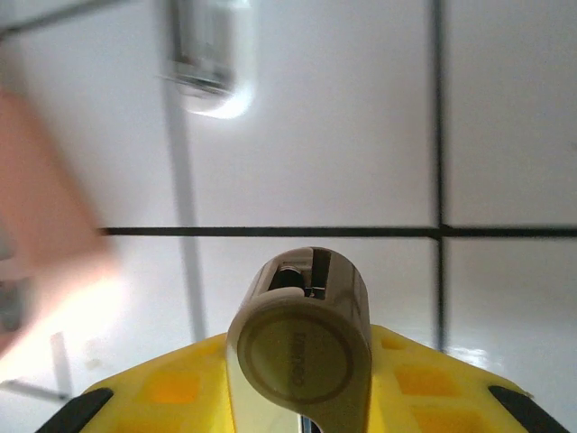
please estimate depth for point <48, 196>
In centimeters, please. 17.7 cm
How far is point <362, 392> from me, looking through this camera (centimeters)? 6.8 cm
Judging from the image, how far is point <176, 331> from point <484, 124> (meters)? 0.147 m
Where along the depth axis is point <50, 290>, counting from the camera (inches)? 7.5 in
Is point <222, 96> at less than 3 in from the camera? no
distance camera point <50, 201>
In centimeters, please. 17.7 cm
